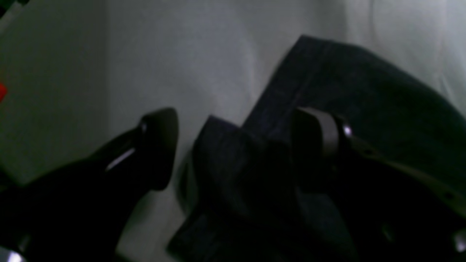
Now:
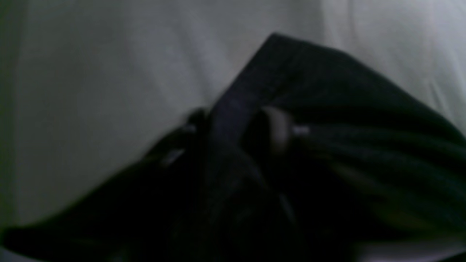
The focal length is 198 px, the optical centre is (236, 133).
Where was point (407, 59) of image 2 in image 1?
[419, 56]
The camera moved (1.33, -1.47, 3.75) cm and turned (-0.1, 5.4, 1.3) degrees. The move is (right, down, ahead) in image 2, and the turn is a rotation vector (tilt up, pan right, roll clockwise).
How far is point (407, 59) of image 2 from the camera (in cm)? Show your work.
In image 1: (419, 56)
Lens distortion: small
Corrected for the turn = (419, 56) rotated by (0.1, -5.4, -1.3) degrees = (386, 58)
Disparity in x = 386 - 407 = -21 px
Pixels from centre = 386 - 236 = 150 px
Depth = (focal length × move right - pixels from centre × move ahead) / disparity = (198 × 1.33 - 150 × 3.75) / (-21) = (263.34 - 562.5) / (-21) = -299.16 / (-21) = 14.2 cm
